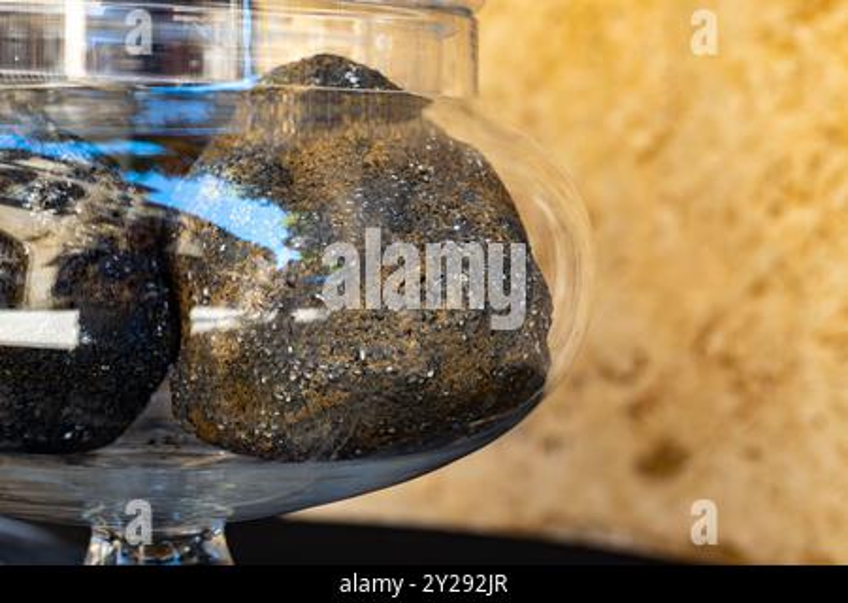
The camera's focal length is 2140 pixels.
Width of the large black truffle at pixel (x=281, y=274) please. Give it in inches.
Maybe 3.1 in.
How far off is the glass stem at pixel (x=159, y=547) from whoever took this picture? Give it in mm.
Estimated at 468 mm.
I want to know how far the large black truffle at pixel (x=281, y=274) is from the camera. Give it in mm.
Somewhere near 416 mm.
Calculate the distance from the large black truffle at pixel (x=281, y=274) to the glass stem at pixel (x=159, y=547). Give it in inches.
Close to 3.3 in.
